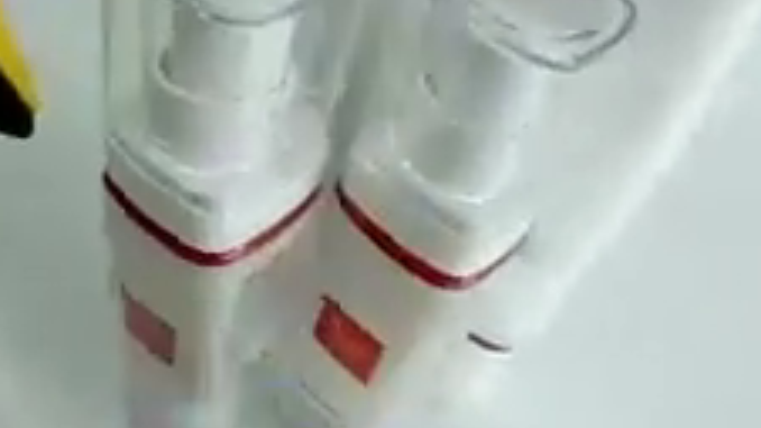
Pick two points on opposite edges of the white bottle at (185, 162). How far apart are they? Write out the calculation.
True size ~ 3.2 cm
Edges: (105, 164), (327, 161)
Size in pixels = sqrt((327 - 105)**2 + (164 - 161)**2) = 222 px
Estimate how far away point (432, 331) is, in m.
0.112
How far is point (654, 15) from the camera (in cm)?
9.3
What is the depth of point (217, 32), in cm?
8.2
